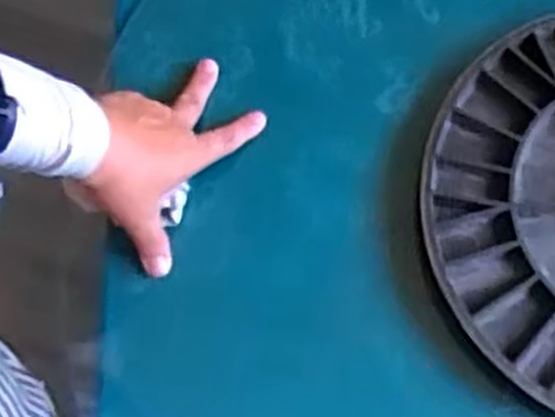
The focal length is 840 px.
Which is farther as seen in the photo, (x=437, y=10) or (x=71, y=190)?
(x=437, y=10)

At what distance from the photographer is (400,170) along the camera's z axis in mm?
654

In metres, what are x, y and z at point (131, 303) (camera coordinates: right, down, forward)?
(-0.116, 0.076, 0.695)

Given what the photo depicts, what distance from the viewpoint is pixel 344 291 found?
0.660 metres

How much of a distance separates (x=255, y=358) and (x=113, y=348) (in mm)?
115

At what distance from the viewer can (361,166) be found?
664 mm

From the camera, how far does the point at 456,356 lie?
0.626 metres

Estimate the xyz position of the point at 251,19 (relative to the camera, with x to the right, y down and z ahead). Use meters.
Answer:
(-0.021, -0.157, 0.704)

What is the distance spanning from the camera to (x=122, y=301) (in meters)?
0.697

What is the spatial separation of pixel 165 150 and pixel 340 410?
23.5 centimetres

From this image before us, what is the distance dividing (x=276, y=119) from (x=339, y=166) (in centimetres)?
6.4

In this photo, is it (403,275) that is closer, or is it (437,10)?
(403,275)

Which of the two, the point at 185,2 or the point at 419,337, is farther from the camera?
the point at 185,2

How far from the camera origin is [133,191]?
22.95 inches

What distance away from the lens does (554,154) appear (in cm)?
64.3

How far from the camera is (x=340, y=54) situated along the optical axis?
2.264ft

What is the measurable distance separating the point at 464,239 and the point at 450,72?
14.0 centimetres

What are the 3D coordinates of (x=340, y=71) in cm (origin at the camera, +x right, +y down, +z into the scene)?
(5.2, -11.2, 68.6)

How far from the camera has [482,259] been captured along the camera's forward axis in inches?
24.21

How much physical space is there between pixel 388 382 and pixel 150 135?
0.254 m

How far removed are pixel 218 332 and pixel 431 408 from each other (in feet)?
0.582
